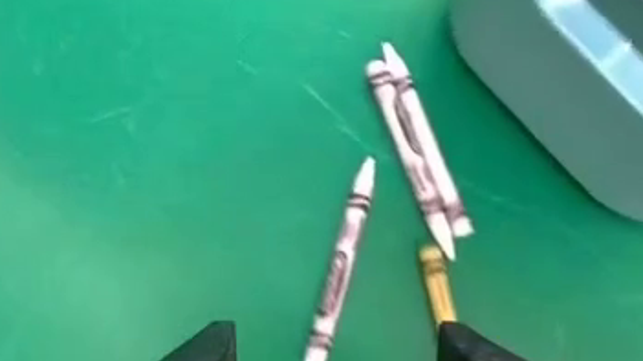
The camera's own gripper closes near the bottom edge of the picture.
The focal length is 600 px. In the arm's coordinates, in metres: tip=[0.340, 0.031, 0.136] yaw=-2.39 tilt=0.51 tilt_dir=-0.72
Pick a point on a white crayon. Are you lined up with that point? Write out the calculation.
White crayon: pixel (334, 295)
Going straight down, the gripper lands at: (333, 353)
Error right in the image: about 0.001 m
Error up in the image: about 0.023 m
Image right, in the arm's axes = (cos(yaw), sin(yaw)) = (cos(-2.39), sin(-2.39)) = (-0.731, -0.683)
Image up, in the arm's axes = (-sin(yaw), cos(yaw)) = (0.683, -0.731)
Move = error right * image right + error up * image up = 0.001 * (-0.731, -0.683) + 0.023 * (0.683, -0.731) = (0.015, -0.017) m
Goal = tip + move = (0.340, 0.031) + (0.015, -0.017) = (0.355, 0.014) m
Length of the move = sqrt(0.015^2 + (-0.017)^2) = 0.023 m
Lined up (within 0.02 m)? 0.023 >= 0.02, so no
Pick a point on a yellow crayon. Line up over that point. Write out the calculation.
Yellow crayon: pixel (431, 255)
Going straight down, the gripper lands at: (333, 353)
Error right in the image: about 0.041 m
Error up in the image: about 0.040 m
Image right, in the arm's axes = (cos(yaw), sin(yaw)) = (cos(-2.39), sin(-2.39)) = (-0.731, -0.683)
Image up, in the arm's axes = (-sin(yaw), cos(yaw)) = (0.683, -0.731)
Move = error right * image right + error up * image up = 0.041 * (-0.731, -0.683) + 0.040 * (0.683, -0.731) = (-0.003, -0.057) m
Goal = tip + move = (0.340, 0.031) + (-0.003, -0.057) = (0.337, -0.026) m
Length of the move = sqrt((-0.003)^2 + (-0.057)^2) = 0.057 m
Lined up before the move (within 0.02 m)? 0.057 >= 0.02, so no
